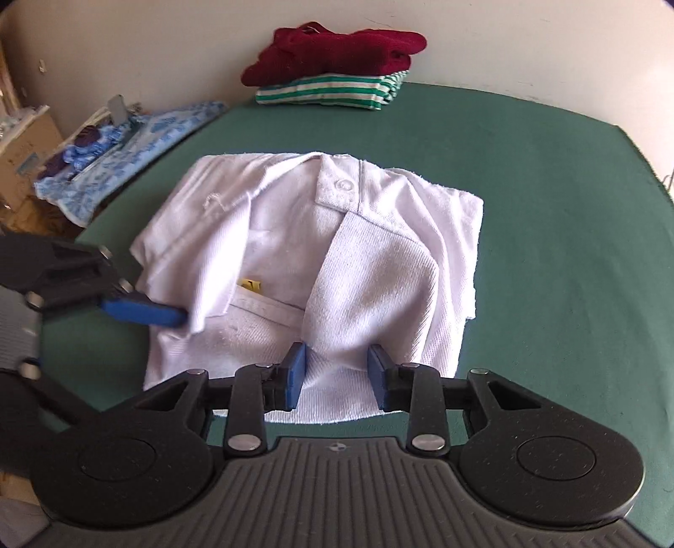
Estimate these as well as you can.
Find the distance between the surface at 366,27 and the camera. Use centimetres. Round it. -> Somewhere near 51 cm.
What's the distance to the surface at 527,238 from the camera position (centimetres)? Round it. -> The depth is 26 cm.
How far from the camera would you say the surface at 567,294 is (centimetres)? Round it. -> 21 cm.
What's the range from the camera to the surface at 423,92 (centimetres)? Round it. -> Somewhere near 52 cm.
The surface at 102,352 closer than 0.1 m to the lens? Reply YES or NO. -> NO
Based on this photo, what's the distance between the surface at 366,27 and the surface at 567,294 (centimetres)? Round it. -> 63 cm or so.
